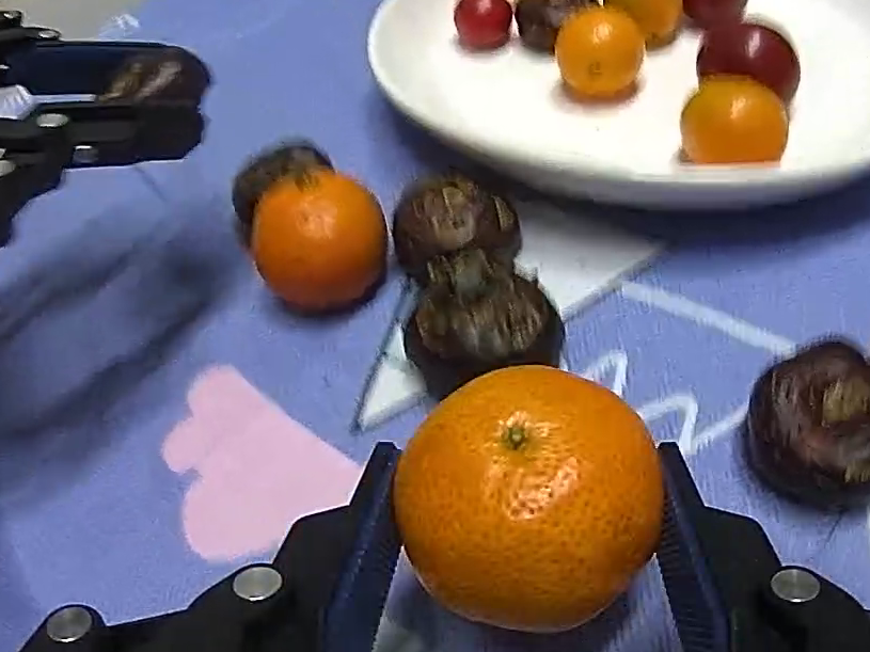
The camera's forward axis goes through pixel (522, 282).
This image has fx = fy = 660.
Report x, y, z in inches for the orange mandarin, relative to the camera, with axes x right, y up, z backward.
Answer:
0.0, -1.1, -3.6
